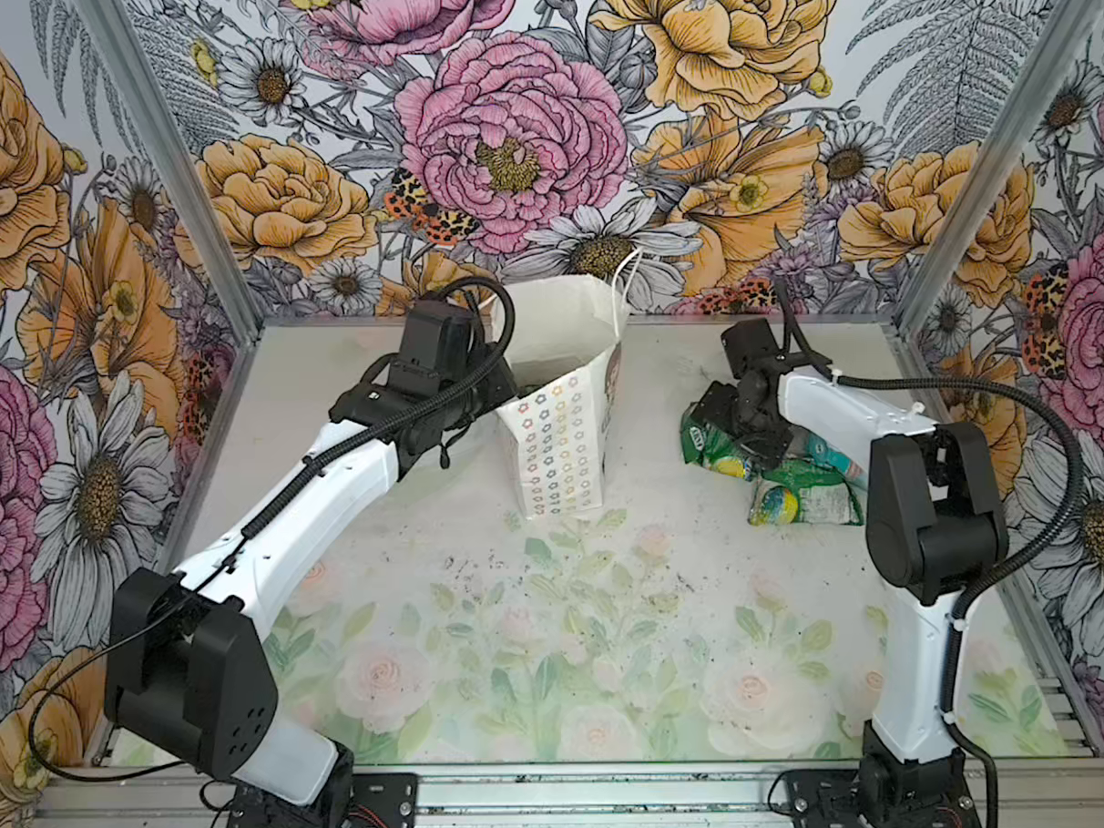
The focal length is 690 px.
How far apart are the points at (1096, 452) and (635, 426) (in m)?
0.587
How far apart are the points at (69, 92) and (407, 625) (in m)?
0.760
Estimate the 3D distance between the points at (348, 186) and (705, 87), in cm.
54.8
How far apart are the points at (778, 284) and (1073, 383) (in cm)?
46.5
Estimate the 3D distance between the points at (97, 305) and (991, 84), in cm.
121.7
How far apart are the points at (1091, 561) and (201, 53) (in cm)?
131.4
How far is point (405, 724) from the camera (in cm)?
81.5
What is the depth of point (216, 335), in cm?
117.4
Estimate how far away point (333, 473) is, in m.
0.532
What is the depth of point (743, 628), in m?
0.891
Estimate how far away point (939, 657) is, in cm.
60.2
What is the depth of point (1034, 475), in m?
0.969
